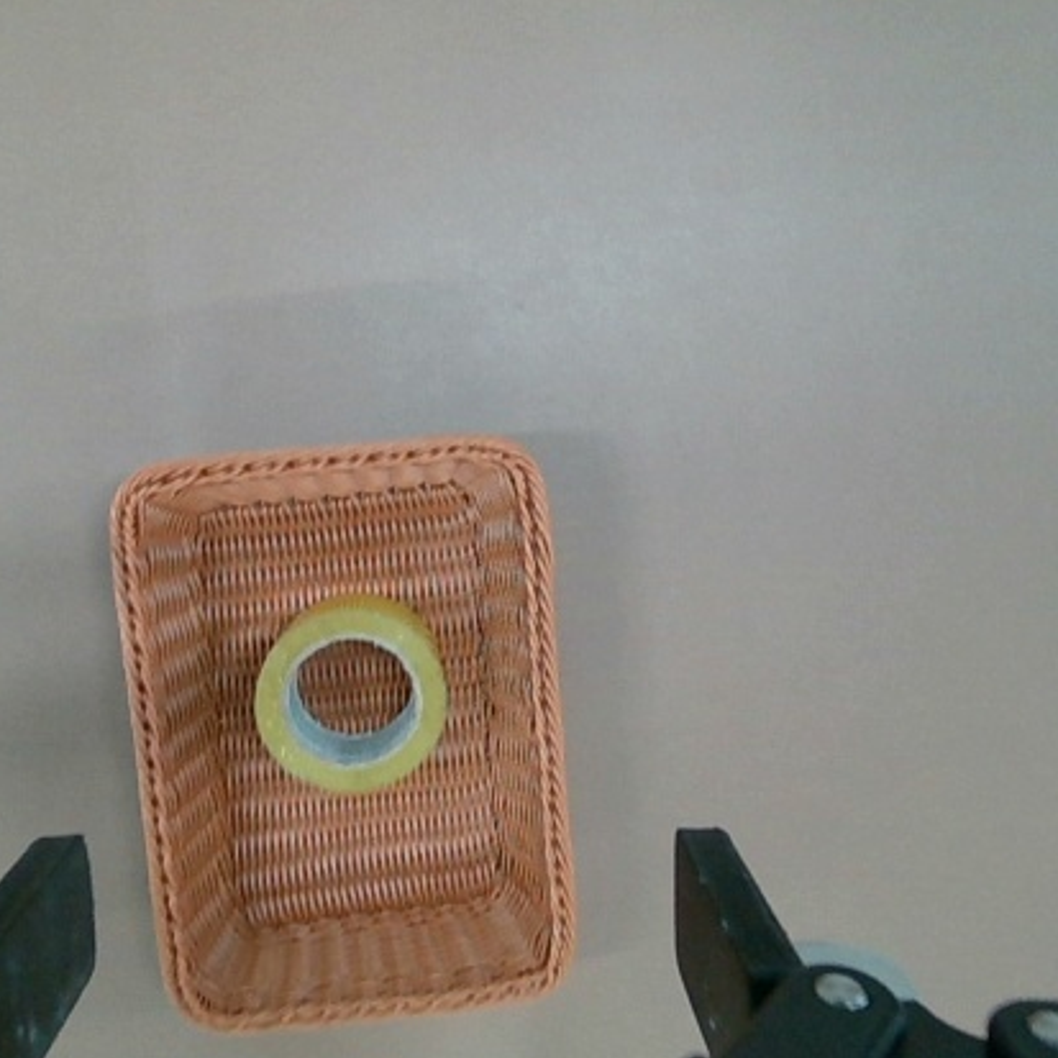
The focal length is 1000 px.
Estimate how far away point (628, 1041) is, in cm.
65.1
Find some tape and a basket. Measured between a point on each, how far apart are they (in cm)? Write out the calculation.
Tape: at (321, 754), depth ≈ 58.3 cm
Basket: at (418, 895), depth ≈ 63.1 cm
Offset in the image plane ≈ 11.7 cm
Depth offset = 63.1 − 58.3 = 4.8 cm
Total distance = √(offset in the image plane² + depth offset²) = √(11.7² + 4.8²) = 12.6 cm
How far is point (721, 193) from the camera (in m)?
0.60
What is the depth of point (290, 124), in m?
0.59
